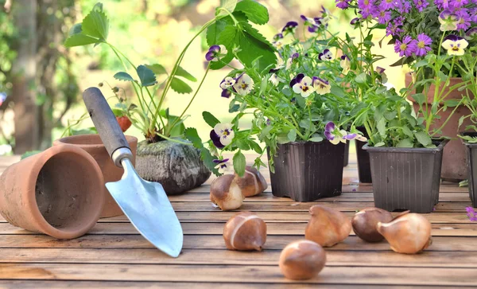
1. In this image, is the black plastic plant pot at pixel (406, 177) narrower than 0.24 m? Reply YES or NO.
YES
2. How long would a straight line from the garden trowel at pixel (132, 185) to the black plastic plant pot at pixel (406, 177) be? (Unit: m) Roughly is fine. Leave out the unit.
0.4
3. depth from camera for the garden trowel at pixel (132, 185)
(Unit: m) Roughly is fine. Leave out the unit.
1.3
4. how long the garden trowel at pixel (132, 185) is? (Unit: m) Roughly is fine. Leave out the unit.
0.3
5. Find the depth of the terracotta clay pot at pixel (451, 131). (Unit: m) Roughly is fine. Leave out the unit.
1.6
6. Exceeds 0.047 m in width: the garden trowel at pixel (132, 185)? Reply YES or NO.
YES
